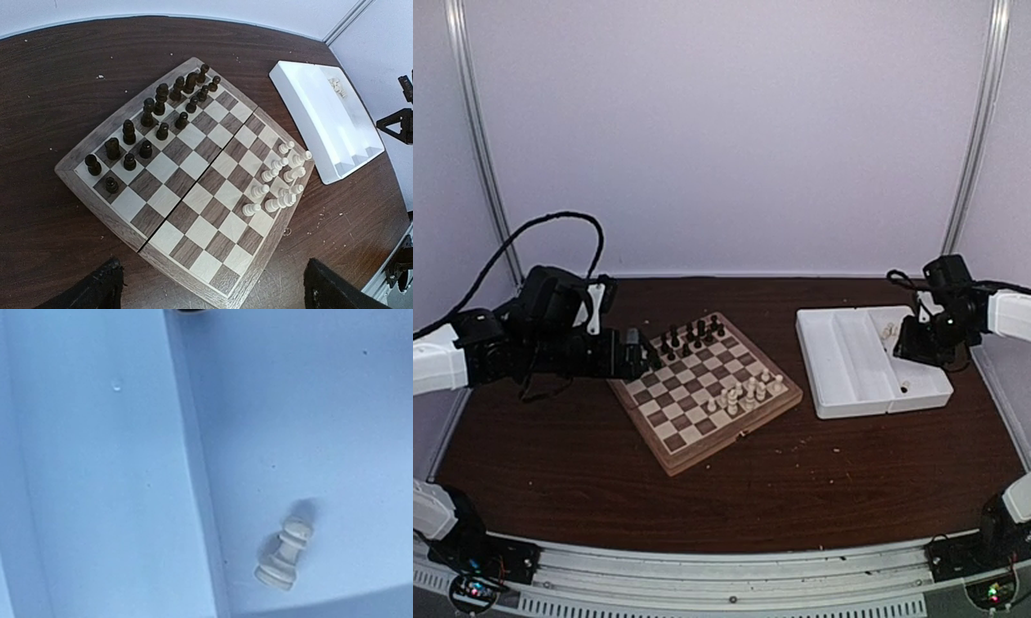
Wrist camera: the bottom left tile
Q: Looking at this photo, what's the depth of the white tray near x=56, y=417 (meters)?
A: The camera is 0.191 m from the white tray near x=56, y=417.
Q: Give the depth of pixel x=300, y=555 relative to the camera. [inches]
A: 7.2 in from the camera.
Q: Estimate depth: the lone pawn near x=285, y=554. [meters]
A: Around 0.176 m.
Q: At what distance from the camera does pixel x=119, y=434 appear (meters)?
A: The depth is 0.188 m.
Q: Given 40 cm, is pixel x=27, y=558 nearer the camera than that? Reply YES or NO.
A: YES
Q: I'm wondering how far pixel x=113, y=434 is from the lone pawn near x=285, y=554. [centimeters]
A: Best guess: 8.4 cm.
